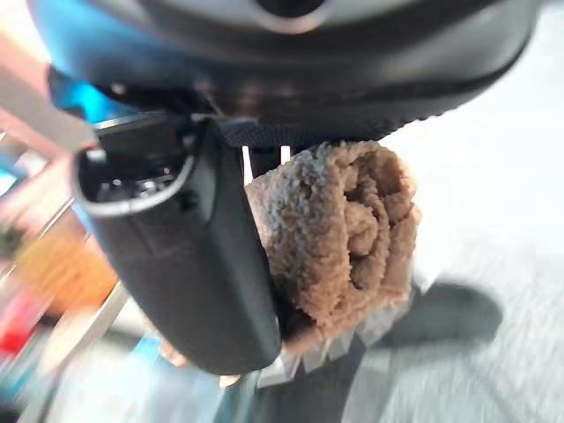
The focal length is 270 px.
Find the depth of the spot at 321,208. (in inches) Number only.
2.6
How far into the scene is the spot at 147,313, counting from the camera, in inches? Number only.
2.5
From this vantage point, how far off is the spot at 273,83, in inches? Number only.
1.8
